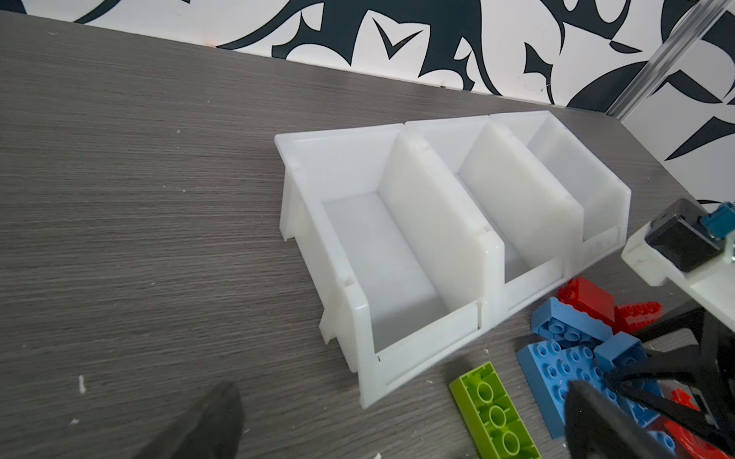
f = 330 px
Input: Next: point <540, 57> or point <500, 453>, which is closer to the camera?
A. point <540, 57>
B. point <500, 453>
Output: B.
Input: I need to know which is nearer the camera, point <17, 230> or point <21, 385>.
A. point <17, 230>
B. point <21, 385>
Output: B.
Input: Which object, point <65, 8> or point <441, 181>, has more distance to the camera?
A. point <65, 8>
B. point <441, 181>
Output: A.
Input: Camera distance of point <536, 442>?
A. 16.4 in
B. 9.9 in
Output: B.
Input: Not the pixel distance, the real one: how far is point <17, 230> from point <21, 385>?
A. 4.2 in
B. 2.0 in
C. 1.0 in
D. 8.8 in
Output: A.
